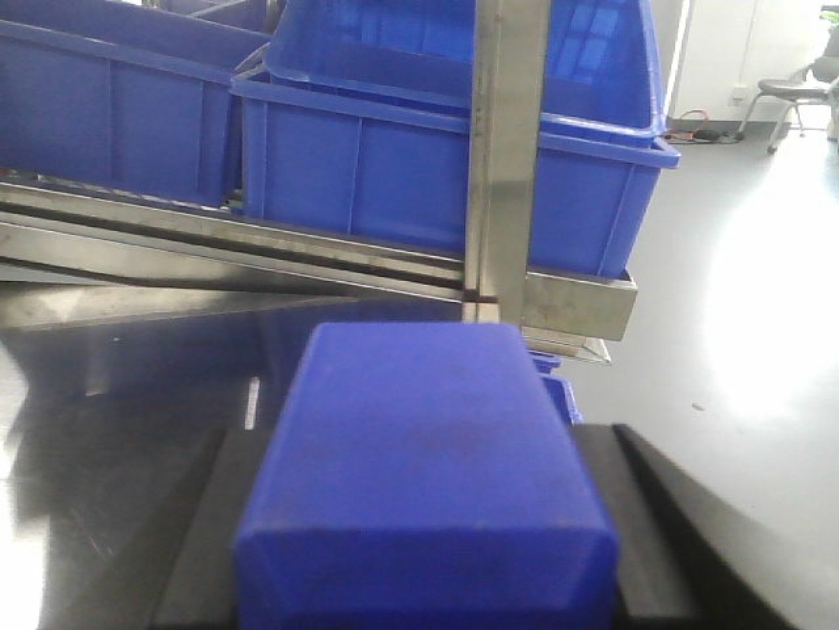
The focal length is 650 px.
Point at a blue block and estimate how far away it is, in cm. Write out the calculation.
Position in the image: (424, 498)
Endpoints: (260, 476), (587, 476)
Size in the image = 587 - 260 = 327 px
Real size ≈ 3.9 cm
Depth = focal length * real size / size in the image = 650 * 3.9 / 327 = 7.8 cm
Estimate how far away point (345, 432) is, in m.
0.09
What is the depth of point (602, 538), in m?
0.07
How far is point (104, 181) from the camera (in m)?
0.77
